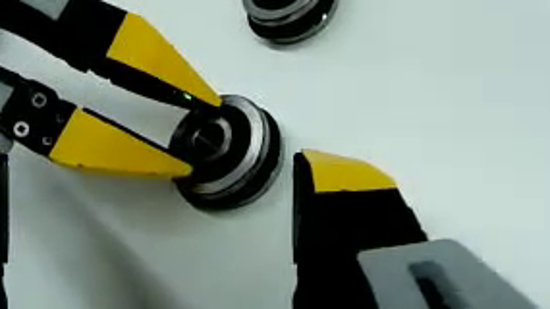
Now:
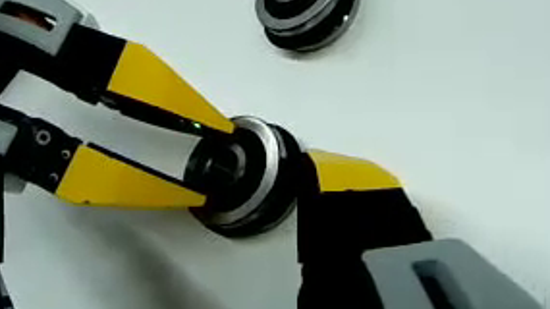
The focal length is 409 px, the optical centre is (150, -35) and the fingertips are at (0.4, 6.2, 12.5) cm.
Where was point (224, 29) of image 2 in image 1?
[210, 14]
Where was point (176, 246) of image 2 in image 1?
[153, 216]
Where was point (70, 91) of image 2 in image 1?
[61, 58]
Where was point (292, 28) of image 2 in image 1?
[276, 18]
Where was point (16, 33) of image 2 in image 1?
out of view
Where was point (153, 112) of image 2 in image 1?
[147, 83]
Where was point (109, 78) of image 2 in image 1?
[108, 45]
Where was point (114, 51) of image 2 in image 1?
[115, 20]
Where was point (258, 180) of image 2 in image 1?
[242, 155]
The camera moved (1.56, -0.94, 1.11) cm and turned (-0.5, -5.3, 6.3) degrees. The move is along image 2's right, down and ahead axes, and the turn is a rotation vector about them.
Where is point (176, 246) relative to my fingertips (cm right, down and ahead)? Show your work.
Same point in image 1: (153, 216)
Lens distortion: large, but it has little effect on this depth
With the camera's turn undone = (153, 216) rotated by (0.5, 5.3, -6.3) degrees = (218, 209)
Parallax in x = 218 - 176 = 42 px
Pixels from centre = 218 - 150 = 68 px
Depth = (focal length · move right - pixels from centre · move ahead) / parallax = (409 · 1.56 - 68 · 1.11) / 42 = (638.04 - 75.48) / 42 = 562.56 / 42 = 13.4 cm
Right of the camera ≈ 1.0 cm
Down from the camera ≈ 11.1 cm
Offset = (right, down, depth) - fingertips = (1.0, 11.1, 13.4) - (0.4, 6.2, 12.5) = (0.6, 4.9, 0.9) cm
Between the fingers? no
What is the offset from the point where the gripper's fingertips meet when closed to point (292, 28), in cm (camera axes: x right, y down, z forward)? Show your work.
Same point in image 1: (276, 18)
Lens distortion: small
With the camera's turn undone = (276, 18) rotated by (0.5, 5.3, -6.3) degrees = (324, -1)
Parallax in x = 324 - 292 = 32 px
Pixels from centre = 324 - 150 = 174 px
Depth = (focal length · move right - pixels from centre · move ahead) / parallax = (409 · 1.56 - 174 · 1.11) / 32 = (638.04 - 193.14) / 32 = 444.9 / 32 = 13.9 cm
Right of the camera ≈ 5.1 cm
Down from the camera ≈ 2.2 cm
Offset = (right, down, depth) - fingertips = (5.1, 2.2, 13.9) - (0.4, 6.2, 12.5) = (4.7, -4.0, 1.4) cm
Between the fingers? no
